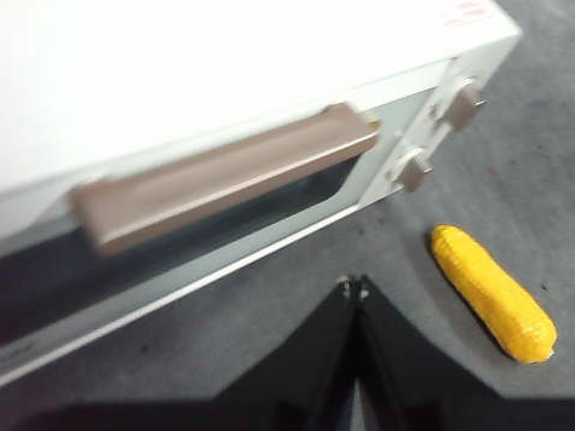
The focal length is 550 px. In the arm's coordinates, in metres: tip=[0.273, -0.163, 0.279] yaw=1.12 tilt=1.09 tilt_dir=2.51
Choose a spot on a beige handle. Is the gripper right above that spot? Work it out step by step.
Beige handle: pixel (132, 210)
Where the gripper would land: below the image
Offset right in the image ≈ -0.064 m
Offset up in the image ≈ 0.067 m
Image right, in the arm's axes = (cos(yaw), sin(yaw)) = (cos(1.12), sin(1.12)) = (0.436, 0.900)
Image up, in the arm's axes = (-sin(yaw), cos(yaw)) = (-0.900, 0.436)
Move = offset right × image right + offset up × image up = -0.064 × (0.436, 0.900) + 0.067 × (-0.900, 0.436) = (-0.088, -0.028) m
New position = tip + move = (0.273, -0.163) + (-0.088, -0.028) = (0.185, -0.191) m
Distance to move = √((-0.088)² + (-0.028)²) = 0.092 m
Lined up (within 0.02 m)? 0.092 ≥ 0.02, so no
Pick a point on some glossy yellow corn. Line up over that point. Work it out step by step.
Glossy yellow corn: pixel (517, 321)
Where the gripper would land: below the image
Offset right in the image ≈ 0.210 m
Offset up in the image ≈ 0.142 m
Image right, in the arm's axes = (cos(yaw), sin(yaw)) = (cos(1.12), sin(1.12)) = (0.436, 0.900)
Image up, in the arm's axes = (-sin(yaw), cos(yaw)) = (-0.900, 0.436)
Move = offset right × image right + offset up × image up = 0.210 × (0.436, 0.900) + 0.142 × (-0.900, 0.436) = (-0.036, 0.251) m
New position = tip + move = (0.273, -0.163) + (-0.036, 0.251) = (0.237, 0.088) m
Distance to move = √((-0.036)² + 0.251²) = 0.254 m
Already lined up (within 0.02 m)? 0.254 ≥ 0.02, so no
